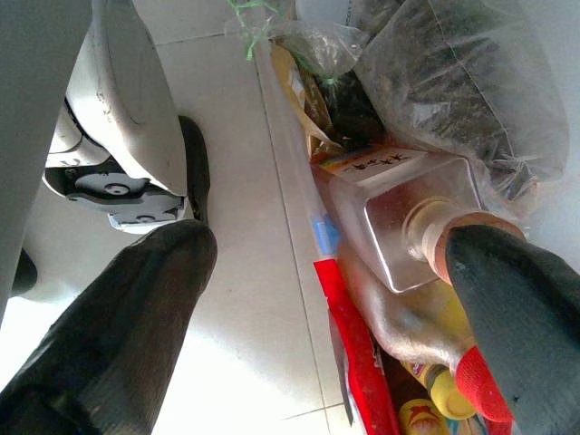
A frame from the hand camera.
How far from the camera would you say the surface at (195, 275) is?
Roughly 8.7cm.
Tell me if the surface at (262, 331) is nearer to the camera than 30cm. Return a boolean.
False
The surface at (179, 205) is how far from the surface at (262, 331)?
Roughly 36.0cm.
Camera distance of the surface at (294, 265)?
Roughly 58.6cm.
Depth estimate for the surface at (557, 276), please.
Roughly 6.7cm.
